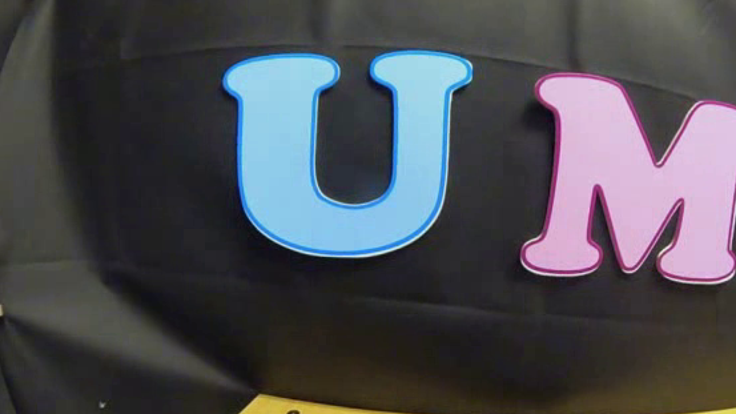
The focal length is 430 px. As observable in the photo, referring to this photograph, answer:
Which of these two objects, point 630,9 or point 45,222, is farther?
point 45,222

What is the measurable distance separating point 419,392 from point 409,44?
22.48 inches

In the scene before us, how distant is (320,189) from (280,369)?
34.1 cm

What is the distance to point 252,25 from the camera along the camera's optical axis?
1.772ft

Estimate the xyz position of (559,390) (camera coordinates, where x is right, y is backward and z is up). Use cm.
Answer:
(29.7, -55.1, -31.4)

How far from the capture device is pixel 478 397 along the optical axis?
0.582 m

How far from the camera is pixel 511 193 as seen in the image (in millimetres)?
519

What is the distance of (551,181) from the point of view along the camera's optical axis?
1.648ft

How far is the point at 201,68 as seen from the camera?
0.563 metres

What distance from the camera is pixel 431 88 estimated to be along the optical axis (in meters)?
0.512

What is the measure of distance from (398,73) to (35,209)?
0.644 m

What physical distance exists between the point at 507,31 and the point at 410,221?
31.2 centimetres

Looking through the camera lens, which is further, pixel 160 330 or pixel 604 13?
pixel 160 330

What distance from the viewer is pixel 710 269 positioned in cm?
46.6

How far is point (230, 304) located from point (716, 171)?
0.754 meters

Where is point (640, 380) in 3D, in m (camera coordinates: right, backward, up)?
(0.434, -0.520, -0.295)

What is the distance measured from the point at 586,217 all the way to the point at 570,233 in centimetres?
3.2

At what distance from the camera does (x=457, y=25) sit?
1.625 ft

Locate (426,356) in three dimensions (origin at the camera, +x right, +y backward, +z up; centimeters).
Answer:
(8.6, -58.8, -24.9)

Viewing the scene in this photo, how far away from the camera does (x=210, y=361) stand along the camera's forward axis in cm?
65.0

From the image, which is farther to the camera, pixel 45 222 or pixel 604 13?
pixel 45 222
